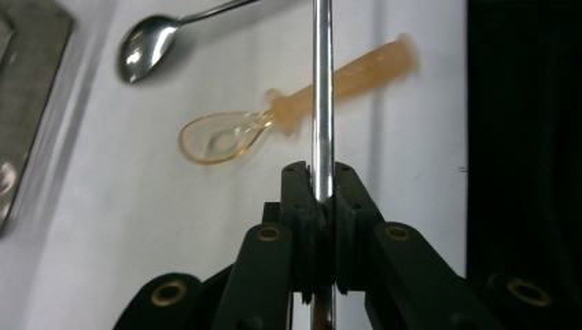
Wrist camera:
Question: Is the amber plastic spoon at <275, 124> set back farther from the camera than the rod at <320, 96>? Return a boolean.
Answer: True

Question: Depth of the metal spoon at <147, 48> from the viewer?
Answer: It's 179 mm away.

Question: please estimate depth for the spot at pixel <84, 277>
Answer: Its depth is about 157 mm.

